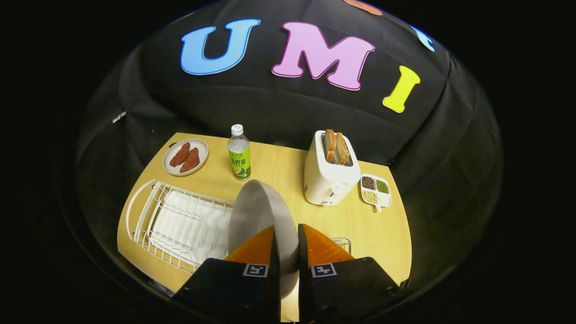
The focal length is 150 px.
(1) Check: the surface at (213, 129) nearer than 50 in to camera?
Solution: yes
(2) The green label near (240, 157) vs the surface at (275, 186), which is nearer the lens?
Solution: the green label near (240, 157)
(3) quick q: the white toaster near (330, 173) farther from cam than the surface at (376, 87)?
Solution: no
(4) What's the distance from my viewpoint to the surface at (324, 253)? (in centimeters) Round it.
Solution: 9 cm
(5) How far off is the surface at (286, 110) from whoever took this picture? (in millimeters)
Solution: 546 mm
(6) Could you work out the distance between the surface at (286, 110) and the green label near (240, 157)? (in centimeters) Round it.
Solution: 32 cm
